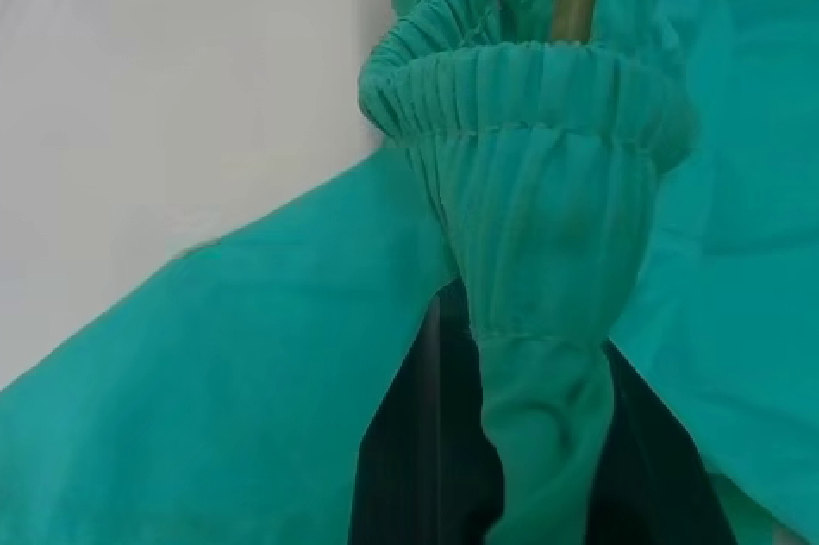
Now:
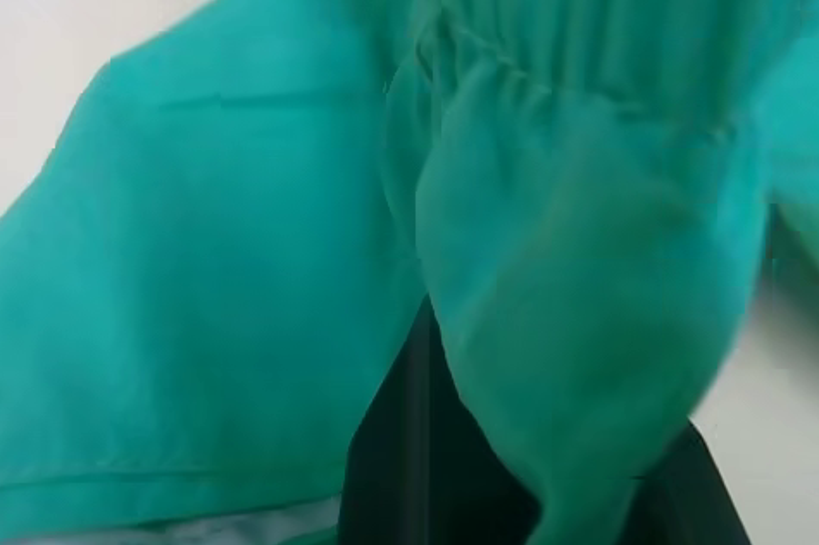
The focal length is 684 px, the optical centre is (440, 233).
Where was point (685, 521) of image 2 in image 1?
on the gripper
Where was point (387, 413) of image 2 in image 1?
on the gripper
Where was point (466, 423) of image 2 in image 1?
on the gripper
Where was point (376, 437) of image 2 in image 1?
on the gripper
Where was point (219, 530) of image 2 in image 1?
out of view
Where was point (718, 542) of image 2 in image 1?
on the gripper
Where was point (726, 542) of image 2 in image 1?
on the gripper
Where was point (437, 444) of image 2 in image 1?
on the gripper
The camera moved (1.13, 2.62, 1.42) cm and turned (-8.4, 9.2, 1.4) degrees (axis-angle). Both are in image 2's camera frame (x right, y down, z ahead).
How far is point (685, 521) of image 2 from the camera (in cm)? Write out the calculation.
In image 1: it moves with the camera, so can't triangulate
Depth by eye ~ 5.8 cm
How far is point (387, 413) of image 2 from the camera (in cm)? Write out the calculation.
In image 1: it moves with the camera, so can't triangulate
Depth by eye ~ 6.3 cm
